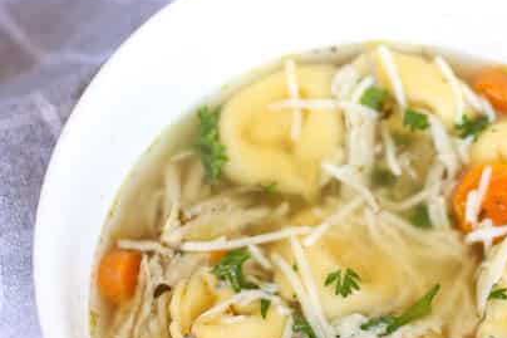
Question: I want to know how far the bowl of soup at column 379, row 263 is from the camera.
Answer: 485 millimeters

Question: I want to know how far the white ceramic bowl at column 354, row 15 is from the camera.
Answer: 503 millimeters

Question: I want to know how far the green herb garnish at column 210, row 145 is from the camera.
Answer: 497 millimeters

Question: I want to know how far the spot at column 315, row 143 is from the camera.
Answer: 501 millimeters

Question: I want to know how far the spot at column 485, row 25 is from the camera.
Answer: 501 millimeters

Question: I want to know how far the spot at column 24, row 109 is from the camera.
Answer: 507 millimeters

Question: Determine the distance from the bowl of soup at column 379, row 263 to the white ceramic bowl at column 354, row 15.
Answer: 60 millimeters

